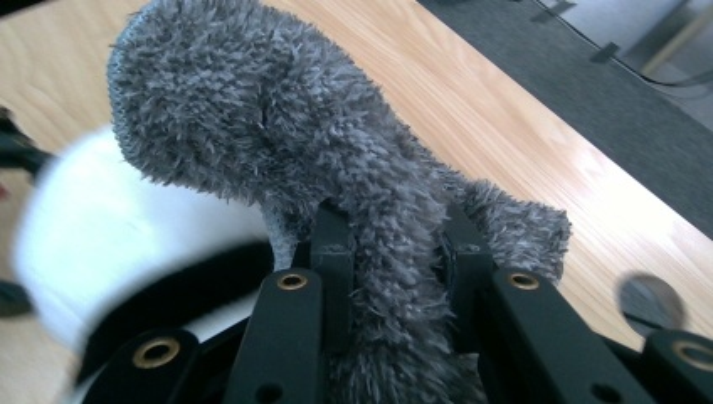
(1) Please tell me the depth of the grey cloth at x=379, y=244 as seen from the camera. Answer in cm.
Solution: 8.1
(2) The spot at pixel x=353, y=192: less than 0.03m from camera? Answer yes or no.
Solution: no
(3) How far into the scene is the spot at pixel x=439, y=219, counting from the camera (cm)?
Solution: 8.5
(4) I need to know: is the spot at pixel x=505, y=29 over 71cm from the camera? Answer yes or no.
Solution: yes
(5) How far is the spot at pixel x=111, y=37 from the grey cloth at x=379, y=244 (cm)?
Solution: 39.2
